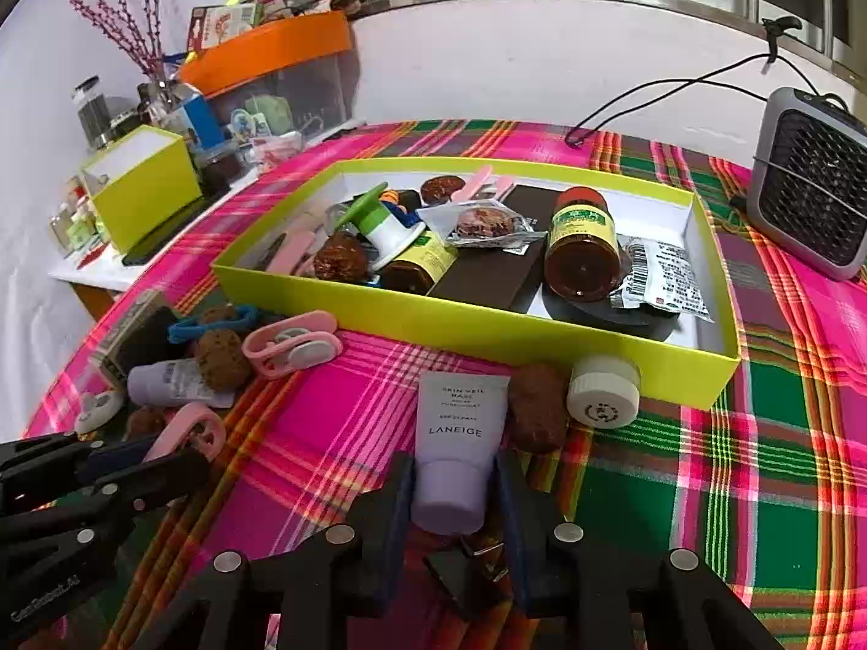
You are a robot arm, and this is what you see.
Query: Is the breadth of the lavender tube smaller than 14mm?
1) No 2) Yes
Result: 1) No
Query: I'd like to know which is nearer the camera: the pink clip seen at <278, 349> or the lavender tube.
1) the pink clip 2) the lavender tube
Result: 2) the lavender tube
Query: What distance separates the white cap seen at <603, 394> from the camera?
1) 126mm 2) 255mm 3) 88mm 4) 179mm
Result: 1) 126mm
